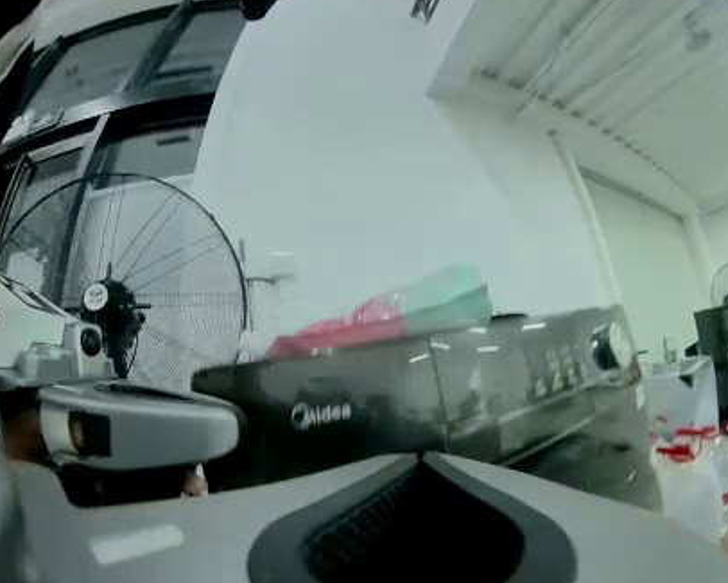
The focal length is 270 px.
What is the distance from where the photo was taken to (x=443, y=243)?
117.9cm

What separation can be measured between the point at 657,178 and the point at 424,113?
3.270 metres

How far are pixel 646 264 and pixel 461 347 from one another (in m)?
3.170

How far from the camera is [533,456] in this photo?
8.02 inches

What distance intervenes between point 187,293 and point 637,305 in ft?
10.046

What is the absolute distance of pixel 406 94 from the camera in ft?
4.747

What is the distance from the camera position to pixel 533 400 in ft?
0.731

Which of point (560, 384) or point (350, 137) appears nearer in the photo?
point (560, 384)

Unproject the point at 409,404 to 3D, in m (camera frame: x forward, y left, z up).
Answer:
(0.211, -0.036, -0.094)

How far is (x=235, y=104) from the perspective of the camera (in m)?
1.213

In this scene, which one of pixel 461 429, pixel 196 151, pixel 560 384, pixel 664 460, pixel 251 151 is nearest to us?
pixel 461 429

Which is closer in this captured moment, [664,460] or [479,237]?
[664,460]

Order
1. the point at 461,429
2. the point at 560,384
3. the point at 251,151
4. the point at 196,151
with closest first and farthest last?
the point at 461,429
the point at 560,384
the point at 251,151
the point at 196,151

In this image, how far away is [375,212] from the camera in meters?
1.158

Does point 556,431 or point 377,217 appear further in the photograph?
point 377,217

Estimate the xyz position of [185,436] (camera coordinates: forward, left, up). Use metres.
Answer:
(0.115, 0.091, -0.067)

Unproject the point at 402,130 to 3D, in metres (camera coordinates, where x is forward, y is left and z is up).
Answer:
(1.342, -0.171, 0.853)

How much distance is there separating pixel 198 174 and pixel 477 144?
1.442 metres

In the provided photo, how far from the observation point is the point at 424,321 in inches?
10.01

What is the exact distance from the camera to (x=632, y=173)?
1997mm

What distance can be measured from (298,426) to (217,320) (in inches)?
32.56

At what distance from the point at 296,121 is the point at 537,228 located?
4.523 ft

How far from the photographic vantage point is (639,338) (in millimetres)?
1535
